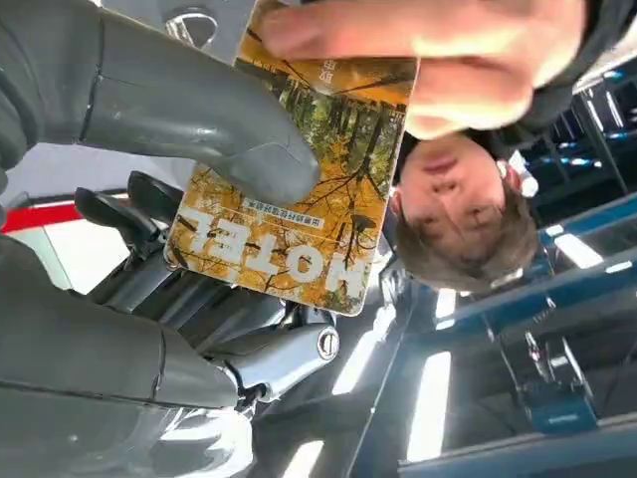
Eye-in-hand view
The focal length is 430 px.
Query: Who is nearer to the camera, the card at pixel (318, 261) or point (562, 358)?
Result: card at pixel (318, 261)
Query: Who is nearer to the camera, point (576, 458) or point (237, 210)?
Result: point (237, 210)
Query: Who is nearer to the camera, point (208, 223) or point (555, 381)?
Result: point (208, 223)
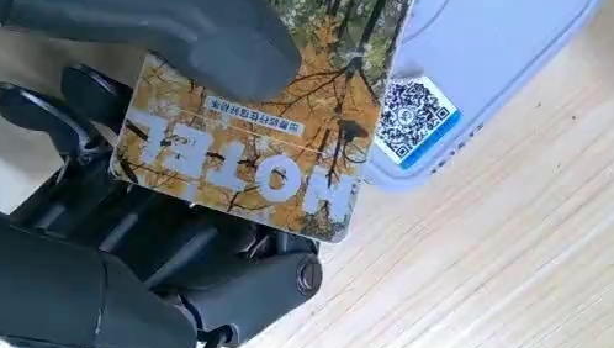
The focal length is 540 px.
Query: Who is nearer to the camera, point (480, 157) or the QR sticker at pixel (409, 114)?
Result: QR sticker at pixel (409, 114)
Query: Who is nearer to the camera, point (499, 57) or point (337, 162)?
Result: point (337, 162)
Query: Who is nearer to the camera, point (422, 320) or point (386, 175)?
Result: point (386, 175)
